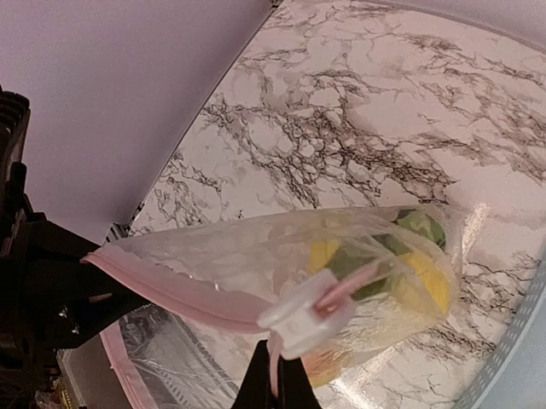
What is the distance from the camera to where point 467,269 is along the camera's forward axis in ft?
0.94

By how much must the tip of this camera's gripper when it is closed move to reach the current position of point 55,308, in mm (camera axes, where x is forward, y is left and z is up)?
(16, 101, 1)

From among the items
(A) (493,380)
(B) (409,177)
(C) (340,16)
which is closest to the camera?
(A) (493,380)

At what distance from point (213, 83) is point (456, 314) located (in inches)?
25.29

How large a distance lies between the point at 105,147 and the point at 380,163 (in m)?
0.55

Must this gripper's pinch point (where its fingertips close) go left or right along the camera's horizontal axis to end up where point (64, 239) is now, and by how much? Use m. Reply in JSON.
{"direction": "left", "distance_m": 0.103}

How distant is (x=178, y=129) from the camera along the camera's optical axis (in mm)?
648

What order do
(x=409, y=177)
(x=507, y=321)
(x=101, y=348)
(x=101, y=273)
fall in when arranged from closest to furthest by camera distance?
(x=101, y=273)
(x=507, y=321)
(x=409, y=177)
(x=101, y=348)

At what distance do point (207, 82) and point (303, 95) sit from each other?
0.27 m

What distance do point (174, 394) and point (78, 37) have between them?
69.1 cm

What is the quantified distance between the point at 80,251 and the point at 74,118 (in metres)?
0.51

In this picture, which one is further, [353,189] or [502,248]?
[353,189]

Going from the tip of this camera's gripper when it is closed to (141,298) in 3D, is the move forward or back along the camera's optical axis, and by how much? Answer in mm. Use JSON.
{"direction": "forward", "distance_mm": 55}

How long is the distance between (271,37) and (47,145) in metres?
0.53

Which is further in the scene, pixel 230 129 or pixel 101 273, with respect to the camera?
pixel 230 129

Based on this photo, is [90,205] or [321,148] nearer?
[321,148]

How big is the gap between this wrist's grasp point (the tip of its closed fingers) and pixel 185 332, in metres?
0.44

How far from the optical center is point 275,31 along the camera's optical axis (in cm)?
57.4

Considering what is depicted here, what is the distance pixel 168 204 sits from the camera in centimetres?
59.0

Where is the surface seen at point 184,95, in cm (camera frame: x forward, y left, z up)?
(63.3, 18.7, 24.7)

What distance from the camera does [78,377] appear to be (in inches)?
25.07

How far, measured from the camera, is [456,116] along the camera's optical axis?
1.108 ft

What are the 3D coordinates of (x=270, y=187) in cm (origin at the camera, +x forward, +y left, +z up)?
(46.8, -0.7, 2.3)

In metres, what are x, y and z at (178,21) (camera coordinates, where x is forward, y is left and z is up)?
(0.534, 0.188, 0.389)

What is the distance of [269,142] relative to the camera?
494 millimetres

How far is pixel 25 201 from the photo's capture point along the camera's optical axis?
0.13m

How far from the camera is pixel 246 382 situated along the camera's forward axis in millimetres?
67
